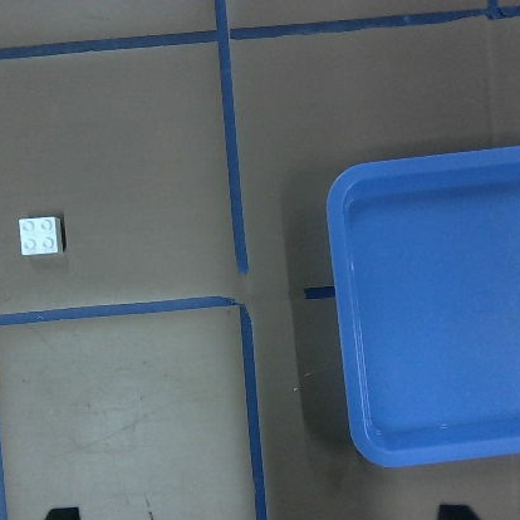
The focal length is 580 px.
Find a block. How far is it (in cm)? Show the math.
Position in the image: (42, 232)
Edge pixels: (21, 237), (61, 234)
Size in the image = √((61 - 21)² + (237 - 234)²) = 40 px
Actual size ≈ 3.7 cm
Depth = focal length · actual size / size in the image = 580 · 3.7 / 40 = 53.6 cm
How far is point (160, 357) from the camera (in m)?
0.55
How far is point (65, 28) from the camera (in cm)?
53.9
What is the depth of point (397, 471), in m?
0.55
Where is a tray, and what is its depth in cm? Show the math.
Position in the image: (474, 258)
Edge pixels: (468, 151), (500, 454)
Size in the image = √((500 - 468)² + (454 - 151)²) = 305 px
Actual size ≈ 26.5 cm
Depth = focal length · actual size / size in the image = 580 · 26.5 / 305 = 50.4 cm
